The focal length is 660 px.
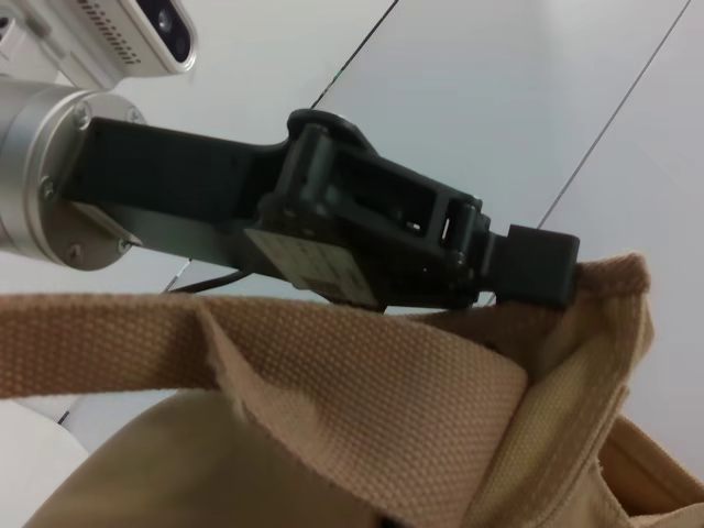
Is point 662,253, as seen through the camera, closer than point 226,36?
Yes

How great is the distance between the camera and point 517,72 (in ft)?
2.468

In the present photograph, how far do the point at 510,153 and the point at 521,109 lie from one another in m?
0.061

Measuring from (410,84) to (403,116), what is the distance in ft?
0.168

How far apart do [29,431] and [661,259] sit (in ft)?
2.276

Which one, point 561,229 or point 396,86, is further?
point 396,86

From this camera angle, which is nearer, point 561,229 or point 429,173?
point 561,229

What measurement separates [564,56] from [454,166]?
17.8 cm

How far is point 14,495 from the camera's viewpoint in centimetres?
74.9

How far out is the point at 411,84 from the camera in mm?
806

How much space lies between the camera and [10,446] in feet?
2.477

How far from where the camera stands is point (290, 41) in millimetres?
818

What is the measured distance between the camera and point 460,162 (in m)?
0.711

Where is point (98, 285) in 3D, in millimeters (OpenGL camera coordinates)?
(-290, -22, -746)

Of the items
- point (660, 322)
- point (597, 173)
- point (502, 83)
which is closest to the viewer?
point (660, 322)

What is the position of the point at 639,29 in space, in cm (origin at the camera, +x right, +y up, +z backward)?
(30.1, 25.4, -72.2)

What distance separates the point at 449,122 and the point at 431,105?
0.040m

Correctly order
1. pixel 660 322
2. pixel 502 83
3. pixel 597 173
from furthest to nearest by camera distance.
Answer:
pixel 502 83 > pixel 597 173 > pixel 660 322

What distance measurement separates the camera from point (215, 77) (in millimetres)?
769

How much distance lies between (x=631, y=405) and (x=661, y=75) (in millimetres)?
353

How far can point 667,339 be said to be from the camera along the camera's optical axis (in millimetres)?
539

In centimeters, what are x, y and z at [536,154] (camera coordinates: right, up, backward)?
(18.0, 11.3, -68.1)

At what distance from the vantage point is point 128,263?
0.760 m
